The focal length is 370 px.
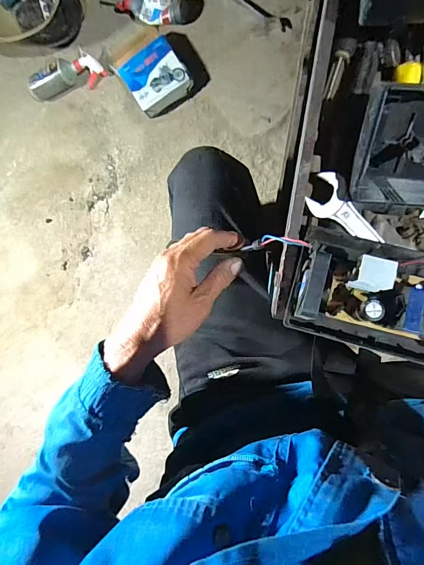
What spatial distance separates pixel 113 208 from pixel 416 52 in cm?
92.6

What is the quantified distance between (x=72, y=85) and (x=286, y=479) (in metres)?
1.171

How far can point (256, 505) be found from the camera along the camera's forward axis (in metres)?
0.267

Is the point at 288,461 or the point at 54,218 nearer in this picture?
the point at 288,461

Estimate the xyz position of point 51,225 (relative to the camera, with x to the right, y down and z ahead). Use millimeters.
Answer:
(-496, -176, 1136)

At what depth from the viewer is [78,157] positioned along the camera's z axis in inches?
43.86

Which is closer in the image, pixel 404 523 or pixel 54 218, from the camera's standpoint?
pixel 404 523

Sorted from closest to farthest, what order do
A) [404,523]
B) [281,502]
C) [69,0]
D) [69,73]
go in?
[404,523]
[281,502]
[69,0]
[69,73]

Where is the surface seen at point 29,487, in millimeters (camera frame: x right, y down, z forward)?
(-167, 188, 338)

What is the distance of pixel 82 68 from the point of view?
104.6 centimetres

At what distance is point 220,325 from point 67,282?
81.4 centimetres

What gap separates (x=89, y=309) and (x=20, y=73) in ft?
2.419

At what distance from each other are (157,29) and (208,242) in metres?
0.986

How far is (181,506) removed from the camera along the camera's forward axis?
0.258 meters

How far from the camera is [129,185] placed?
109.0 centimetres

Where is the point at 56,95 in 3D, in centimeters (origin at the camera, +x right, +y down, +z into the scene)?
(-45.9, -55.2, 108.6)

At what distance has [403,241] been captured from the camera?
0.325m

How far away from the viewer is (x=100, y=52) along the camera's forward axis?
3.509ft

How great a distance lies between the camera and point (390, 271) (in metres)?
0.263

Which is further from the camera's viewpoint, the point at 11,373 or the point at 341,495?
the point at 11,373

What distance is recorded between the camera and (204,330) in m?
0.488

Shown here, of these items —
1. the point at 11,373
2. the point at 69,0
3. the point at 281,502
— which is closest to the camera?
the point at 281,502

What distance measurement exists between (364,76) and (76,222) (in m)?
0.983
